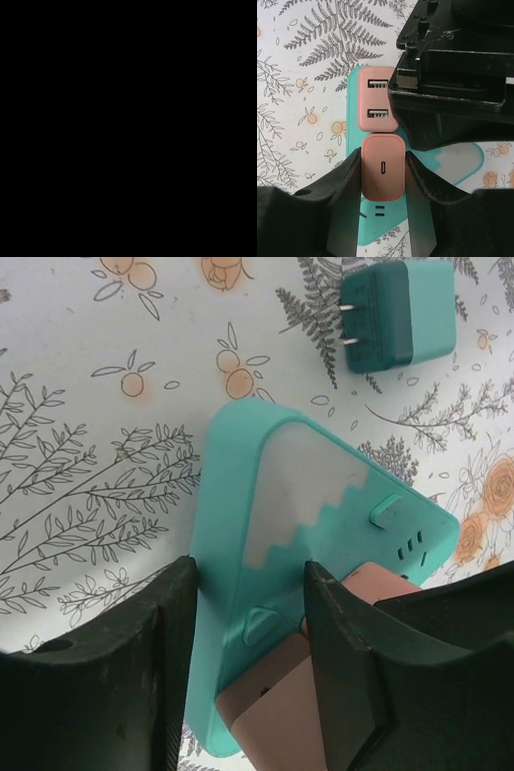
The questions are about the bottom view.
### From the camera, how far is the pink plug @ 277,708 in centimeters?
13.6 centimeters

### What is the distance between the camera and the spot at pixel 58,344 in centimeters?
13.5 centimeters

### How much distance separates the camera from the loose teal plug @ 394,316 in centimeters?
16.8 centimeters

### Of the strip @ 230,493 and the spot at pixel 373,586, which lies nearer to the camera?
the strip @ 230,493

